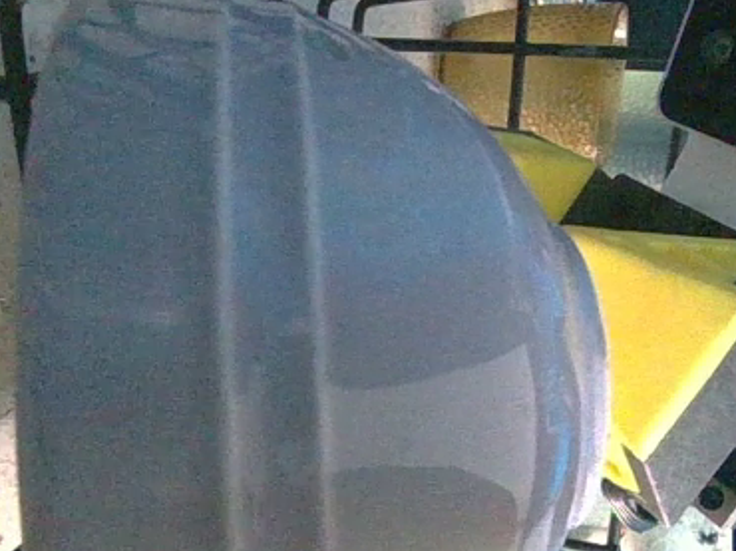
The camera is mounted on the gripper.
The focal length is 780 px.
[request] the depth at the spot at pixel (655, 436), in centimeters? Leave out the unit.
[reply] 13.4
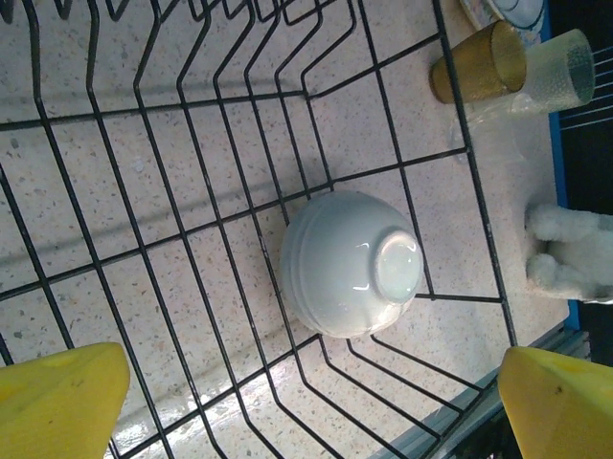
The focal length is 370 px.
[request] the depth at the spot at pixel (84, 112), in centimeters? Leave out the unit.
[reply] 22.3
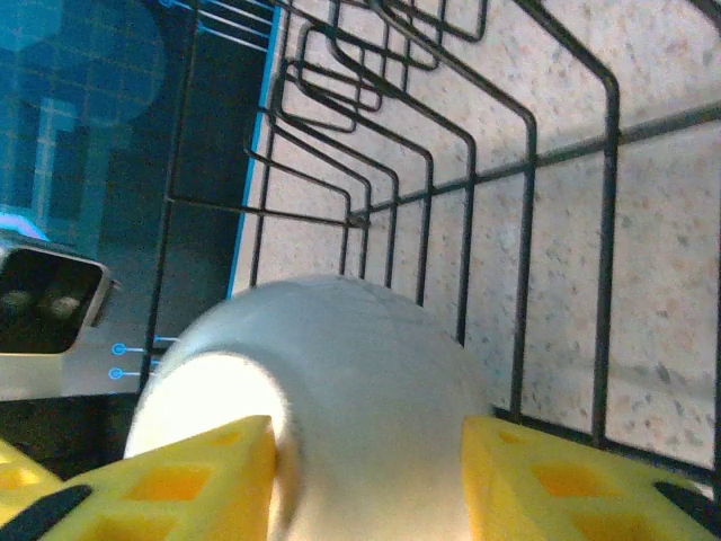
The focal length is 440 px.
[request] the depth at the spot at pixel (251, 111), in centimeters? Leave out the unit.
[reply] 62.7
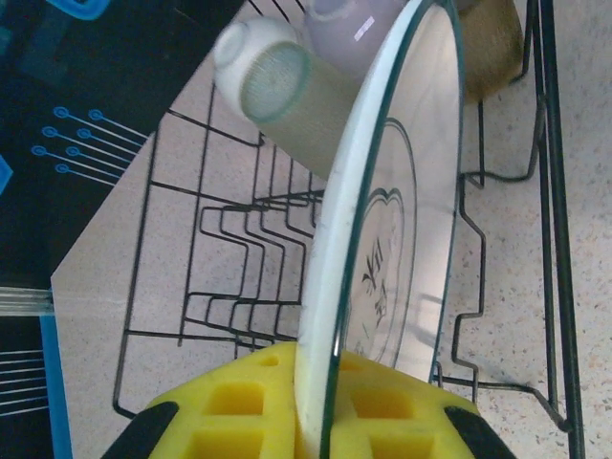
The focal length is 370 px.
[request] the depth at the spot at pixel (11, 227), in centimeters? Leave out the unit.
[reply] 61.7
